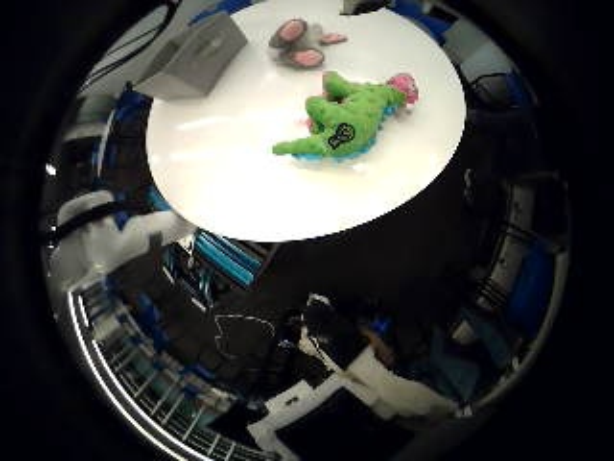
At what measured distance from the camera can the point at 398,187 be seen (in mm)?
234

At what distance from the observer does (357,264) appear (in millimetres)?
1046

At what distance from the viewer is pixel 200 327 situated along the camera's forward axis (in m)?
1.701

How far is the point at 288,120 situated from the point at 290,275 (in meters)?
1.086

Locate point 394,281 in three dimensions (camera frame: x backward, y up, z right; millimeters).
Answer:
(-1035, -458, 741)

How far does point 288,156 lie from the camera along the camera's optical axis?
0.259m

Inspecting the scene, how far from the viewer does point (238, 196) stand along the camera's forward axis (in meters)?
0.288

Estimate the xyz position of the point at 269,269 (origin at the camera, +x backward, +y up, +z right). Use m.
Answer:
(-1.149, -0.361, -0.295)

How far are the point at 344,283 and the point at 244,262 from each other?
92.2cm

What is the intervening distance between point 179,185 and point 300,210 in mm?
351

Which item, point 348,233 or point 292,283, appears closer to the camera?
point 348,233

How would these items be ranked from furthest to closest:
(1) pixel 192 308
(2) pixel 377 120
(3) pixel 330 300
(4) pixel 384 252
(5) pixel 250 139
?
(1) pixel 192 308 > (3) pixel 330 300 > (4) pixel 384 252 > (5) pixel 250 139 > (2) pixel 377 120

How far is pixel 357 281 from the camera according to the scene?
107.5 centimetres

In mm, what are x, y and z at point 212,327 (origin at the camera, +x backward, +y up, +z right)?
(-1645, -1535, -1413)

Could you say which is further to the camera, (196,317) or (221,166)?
(196,317)

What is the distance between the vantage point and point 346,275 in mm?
1076

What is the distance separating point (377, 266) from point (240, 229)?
41.55 inches

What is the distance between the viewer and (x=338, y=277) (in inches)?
42.81

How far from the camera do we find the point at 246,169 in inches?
10.83

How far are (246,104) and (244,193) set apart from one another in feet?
0.673

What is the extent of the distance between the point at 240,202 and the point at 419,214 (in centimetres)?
117.8

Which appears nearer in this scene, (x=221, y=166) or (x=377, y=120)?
(x=377, y=120)

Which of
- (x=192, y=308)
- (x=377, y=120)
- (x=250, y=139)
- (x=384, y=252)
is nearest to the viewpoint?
(x=377, y=120)
